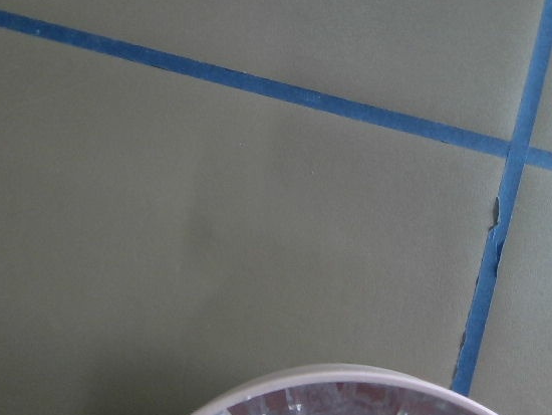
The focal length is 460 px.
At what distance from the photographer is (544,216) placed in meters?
0.26

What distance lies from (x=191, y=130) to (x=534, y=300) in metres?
0.22

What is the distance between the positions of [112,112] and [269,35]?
103 mm

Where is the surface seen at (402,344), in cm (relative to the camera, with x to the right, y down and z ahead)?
(7.1, 7.6, 26.1)

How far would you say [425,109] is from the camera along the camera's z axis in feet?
0.88

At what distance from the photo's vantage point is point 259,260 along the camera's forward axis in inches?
10.48

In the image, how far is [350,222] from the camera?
0.871 ft

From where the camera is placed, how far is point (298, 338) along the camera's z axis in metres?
0.26

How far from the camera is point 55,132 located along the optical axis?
0.896 feet

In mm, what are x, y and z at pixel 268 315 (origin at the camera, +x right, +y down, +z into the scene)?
(-4, 61, 264)

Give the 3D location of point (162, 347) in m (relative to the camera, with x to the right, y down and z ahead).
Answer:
(-0.064, 0.079, 0.266)

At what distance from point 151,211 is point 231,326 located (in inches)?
3.15

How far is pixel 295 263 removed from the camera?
26.5cm

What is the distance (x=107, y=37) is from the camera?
0.902ft

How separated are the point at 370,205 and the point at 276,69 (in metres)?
0.10

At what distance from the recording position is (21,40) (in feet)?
0.91

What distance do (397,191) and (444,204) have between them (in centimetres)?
2.7

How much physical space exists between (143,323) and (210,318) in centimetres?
3.8
